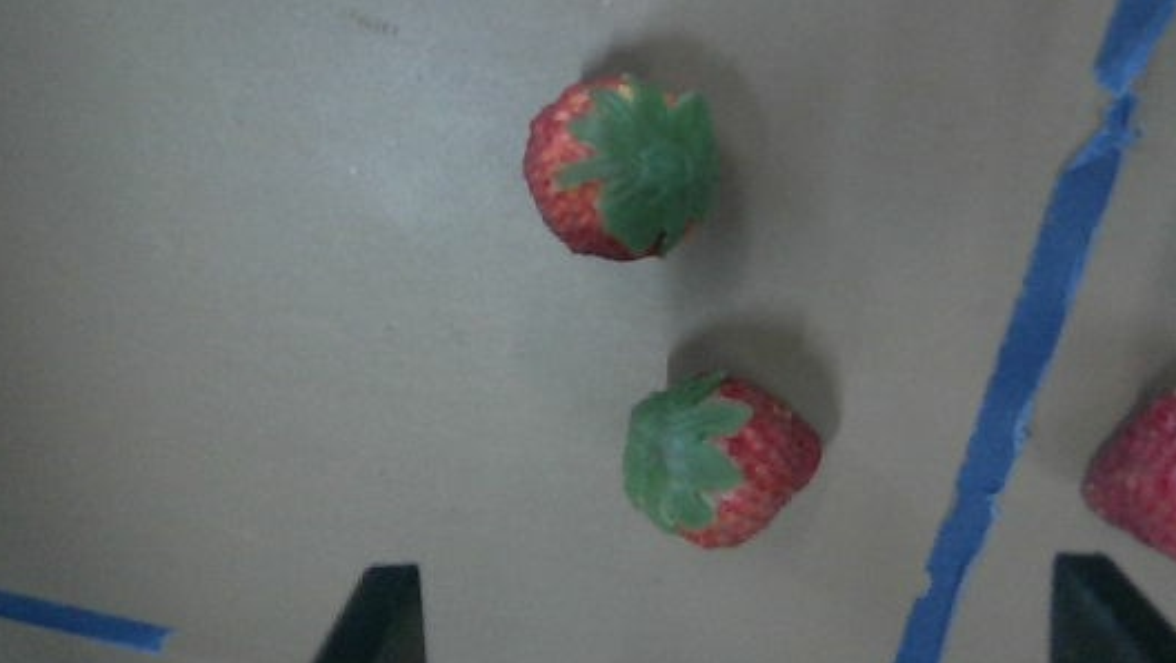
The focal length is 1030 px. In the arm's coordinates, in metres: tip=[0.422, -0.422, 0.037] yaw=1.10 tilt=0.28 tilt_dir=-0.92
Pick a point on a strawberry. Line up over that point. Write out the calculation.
Strawberry: at (721, 452)
Going straight down, the gripper lands at: (737, 506)
Offset right in the picture ≈ -0.003 m
Offset up in the picture ≈ 0.008 m
Picture right, in the arm's axes = (cos(yaw), sin(yaw)) = (cos(1.10), sin(1.10)) = (0.454, 0.891)
Picture up, in the arm's axes = (-sin(yaw), cos(yaw)) = (-0.891, 0.454)
Move = offset right · picture right + offset up · picture up = -0.003 · (0.454, 0.891) + 0.008 · (-0.891, 0.454) = (-0.008, 0.001) m
Goal = tip + move = (0.422, -0.422) + (-0.008, 0.001) = (0.414, -0.421) m
Distance to move = √((-0.008)² + 0.001²) = 0.008 m
Lined up before moving (within 0.02 m)? 0.008 < 0.02, so yes
